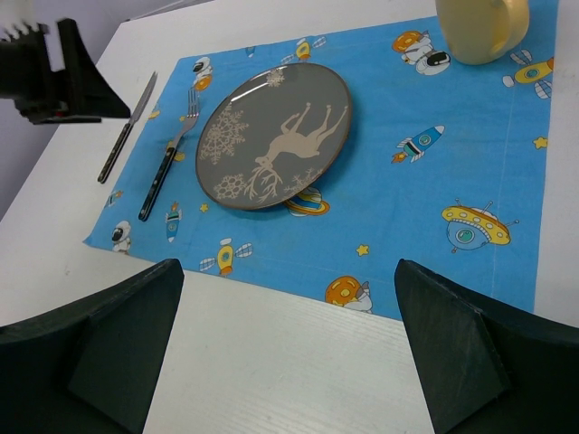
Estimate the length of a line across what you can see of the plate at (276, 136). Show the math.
Physical size ≈ 21.0 cm
Edges: (206, 194), (341, 78)
Size in pixels = √((341 - 206)² + (194 - 78)²) = 178 px
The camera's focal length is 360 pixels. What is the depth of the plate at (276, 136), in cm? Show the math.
Distance = focal length × physical size / size in pixels = 360 × 21.0 / 178 = 42.5 cm
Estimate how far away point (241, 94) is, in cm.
49.0
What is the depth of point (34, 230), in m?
0.612
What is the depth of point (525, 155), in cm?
30.8
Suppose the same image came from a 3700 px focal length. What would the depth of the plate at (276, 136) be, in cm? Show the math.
Distance = focal length × physical size / size in pixels = 3700 × 21.0 / 178 = 436.5 cm
